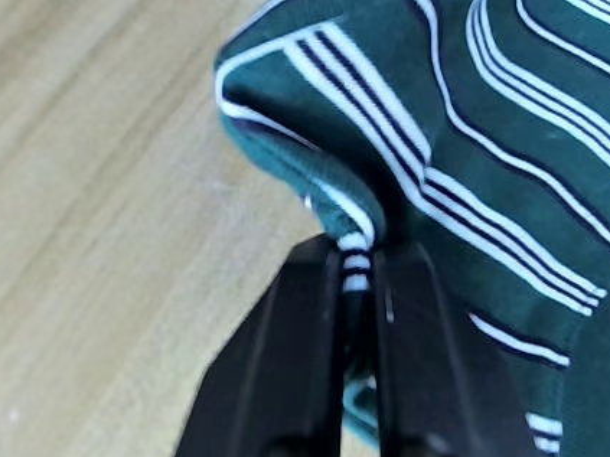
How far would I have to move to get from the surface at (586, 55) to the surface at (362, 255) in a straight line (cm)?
10.0 centimeters

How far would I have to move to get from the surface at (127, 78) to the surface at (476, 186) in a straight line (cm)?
8.6 centimeters

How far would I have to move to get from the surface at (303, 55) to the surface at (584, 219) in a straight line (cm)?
9.0 centimeters

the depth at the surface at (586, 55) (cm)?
12.3 centimeters

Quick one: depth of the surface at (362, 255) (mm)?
81 millimeters

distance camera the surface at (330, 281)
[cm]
7.3 centimeters

